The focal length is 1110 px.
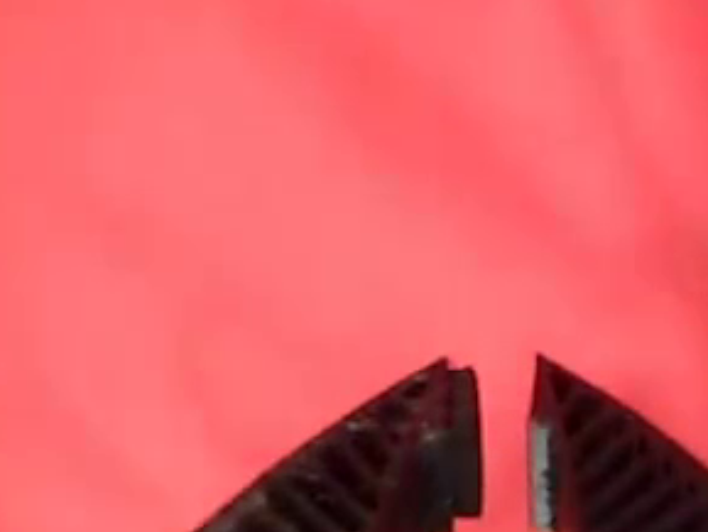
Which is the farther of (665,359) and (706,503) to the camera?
(665,359)

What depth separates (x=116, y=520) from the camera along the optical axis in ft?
0.61

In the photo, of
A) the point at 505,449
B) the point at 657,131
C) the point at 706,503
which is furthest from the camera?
the point at 505,449

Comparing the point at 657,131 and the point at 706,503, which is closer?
the point at 706,503

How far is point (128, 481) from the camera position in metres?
0.18

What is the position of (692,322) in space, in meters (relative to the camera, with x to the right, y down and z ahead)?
(0.046, 0.008, 0.149)

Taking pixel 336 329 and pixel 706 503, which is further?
pixel 336 329

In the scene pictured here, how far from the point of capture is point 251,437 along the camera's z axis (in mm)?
172

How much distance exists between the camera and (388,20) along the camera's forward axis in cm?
14.7

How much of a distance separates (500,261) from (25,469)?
0.09 metres

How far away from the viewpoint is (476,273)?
6.10 inches

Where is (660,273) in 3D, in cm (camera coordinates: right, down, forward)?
(4.2, 0.1, 14.8)

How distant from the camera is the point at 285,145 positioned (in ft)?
0.51

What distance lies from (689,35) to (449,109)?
3.3cm

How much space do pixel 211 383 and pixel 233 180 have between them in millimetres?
32

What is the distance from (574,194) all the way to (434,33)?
28 millimetres

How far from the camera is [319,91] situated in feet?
0.50

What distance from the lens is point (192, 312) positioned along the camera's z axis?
0.555ft

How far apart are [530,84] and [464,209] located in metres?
0.02

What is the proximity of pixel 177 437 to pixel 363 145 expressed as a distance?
56mm

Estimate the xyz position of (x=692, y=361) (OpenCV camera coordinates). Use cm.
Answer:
(4.7, 1.3, 15.0)

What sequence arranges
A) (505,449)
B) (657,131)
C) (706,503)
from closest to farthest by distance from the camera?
(706,503)
(657,131)
(505,449)

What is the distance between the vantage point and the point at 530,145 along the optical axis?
147mm
